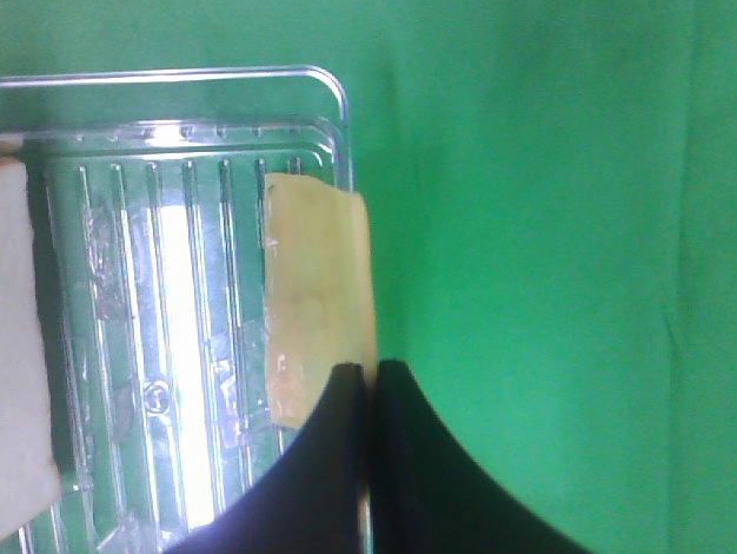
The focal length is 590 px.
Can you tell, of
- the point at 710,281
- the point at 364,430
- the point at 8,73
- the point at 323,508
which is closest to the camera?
the point at 323,508

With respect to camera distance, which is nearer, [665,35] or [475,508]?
[475,508]

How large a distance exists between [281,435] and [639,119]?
0.517 ft

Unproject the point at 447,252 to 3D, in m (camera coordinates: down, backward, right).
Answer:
(-0.008, -0.196, 0.027)

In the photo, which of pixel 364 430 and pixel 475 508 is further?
pixel 364 430

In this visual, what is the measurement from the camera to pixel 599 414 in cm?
21.0

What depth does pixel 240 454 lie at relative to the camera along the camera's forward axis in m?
0.204

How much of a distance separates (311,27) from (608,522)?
199 mm

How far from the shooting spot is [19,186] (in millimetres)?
174

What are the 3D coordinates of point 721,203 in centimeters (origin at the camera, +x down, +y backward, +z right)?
(-2.5, -19.7, 11.7)

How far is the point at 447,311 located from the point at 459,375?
23 mm

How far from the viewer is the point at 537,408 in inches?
8.20

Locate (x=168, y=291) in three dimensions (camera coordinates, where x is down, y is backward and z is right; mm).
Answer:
(5, -193, -65)

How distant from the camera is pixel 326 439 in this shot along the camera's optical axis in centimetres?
8.8

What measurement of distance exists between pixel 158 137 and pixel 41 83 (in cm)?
3.8

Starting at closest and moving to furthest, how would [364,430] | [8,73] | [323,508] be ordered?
[323,508], [364,430], [8,73]

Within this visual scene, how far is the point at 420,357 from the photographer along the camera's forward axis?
0.203 metres

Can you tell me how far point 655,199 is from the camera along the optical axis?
0.195 metres

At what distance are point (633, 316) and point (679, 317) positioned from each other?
0.016 meters

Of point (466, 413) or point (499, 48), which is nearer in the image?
point (499, 48)

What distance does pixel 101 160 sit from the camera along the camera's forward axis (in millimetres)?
185

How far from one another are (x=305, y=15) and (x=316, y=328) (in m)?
0.096

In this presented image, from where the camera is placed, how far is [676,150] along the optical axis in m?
0.193
